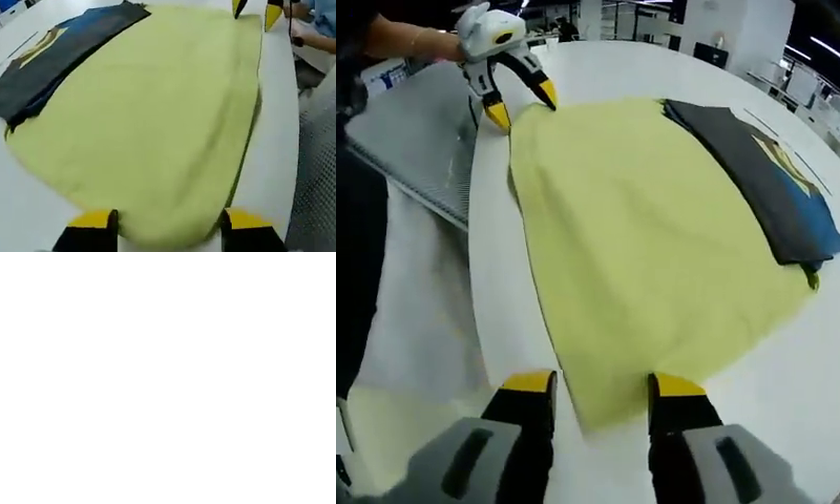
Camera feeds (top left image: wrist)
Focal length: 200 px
[request] How far does pixel [51, 154] lie from the point of view of this shot in millimeters?
[reply] The depth of pixel [51, 154] is 158 mm.
[request] Now find how far pixel [25, 100] is from pixel [27, 86]. In millimeters, please.
[reply] Measured point to point, pixel [27, 86] and pixel [25, 100] are 37 mm apart.
[request] Can you tell how far pixel [192, 236] is from the camera in millimeters?
[reply] The range from the camera to pixel [192, 236] is 111 mm.
[request] Which would the camera see as farther away: pixel [27, 86] or pixel [117, 142]?
[reply] Of the two, pixel [27, 86] and pixel [117, 142], the farther is pixel [27, 86].
[request] the camera and pixel [248, 18] more than 500 mm apart? Answer yes or no.
[reply] No.
[request] Give an estimate of the distance between pixel [248, 18] and pixel [117, 142]. In millimeters, please.
[reply] The vector from pixel [248, 18] to pixel [117, 142] has a length of 307 mm.
[request] pixel [236, 105] vs pixel [25, 100], which is further away
[reply] Measured from the camera, the farther of pixel [236, 105] and pixel [25, 100] is pixel [25, 100].
